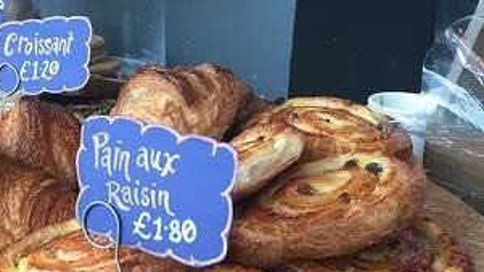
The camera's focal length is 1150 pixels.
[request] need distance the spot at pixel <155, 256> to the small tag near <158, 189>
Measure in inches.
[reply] 1.5 in.
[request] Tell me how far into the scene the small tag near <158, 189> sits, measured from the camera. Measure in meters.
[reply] 0.590 m.
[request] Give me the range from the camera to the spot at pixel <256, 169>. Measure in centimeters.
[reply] 62.6 cm.
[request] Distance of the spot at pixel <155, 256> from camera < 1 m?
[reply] Yes.
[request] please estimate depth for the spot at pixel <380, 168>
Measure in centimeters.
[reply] 64.3 cm.
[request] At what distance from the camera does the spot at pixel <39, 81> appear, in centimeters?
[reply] 74.3 cm.
